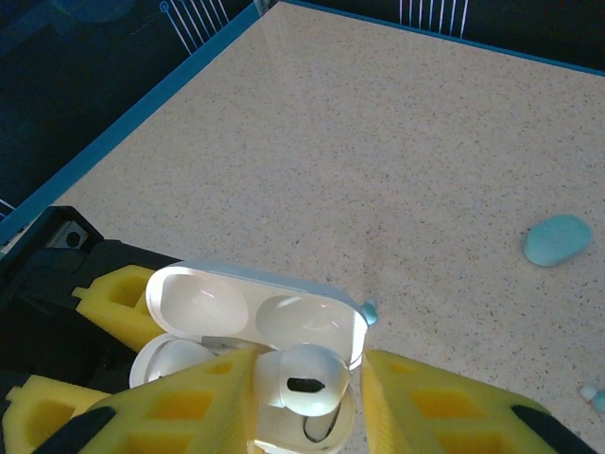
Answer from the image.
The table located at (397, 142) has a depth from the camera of 49.3 centimeters.
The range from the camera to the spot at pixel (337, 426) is 9.2 centimeters.
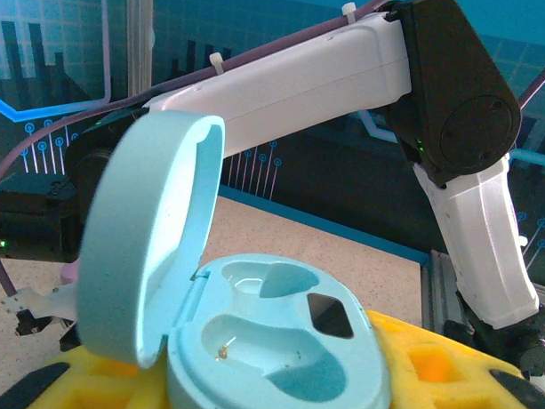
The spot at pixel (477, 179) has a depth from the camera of 26.5 centimeters.
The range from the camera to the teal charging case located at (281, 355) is 6.3 centimeters.
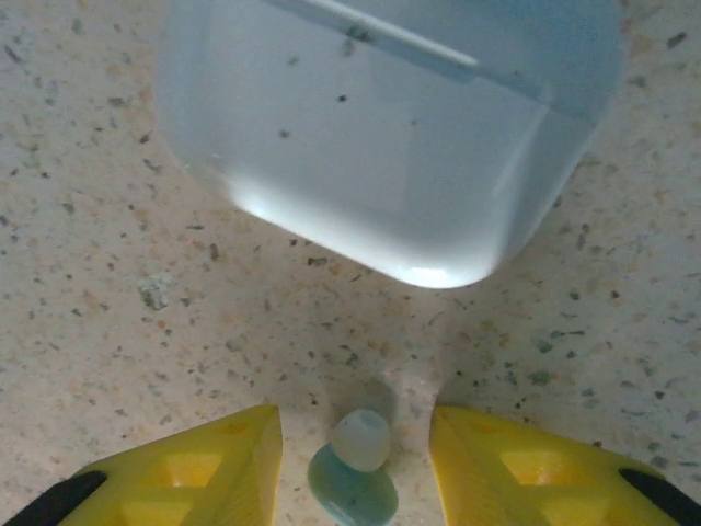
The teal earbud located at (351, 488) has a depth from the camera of 9.0 centimeters.
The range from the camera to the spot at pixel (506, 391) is 8.5 centimeters.
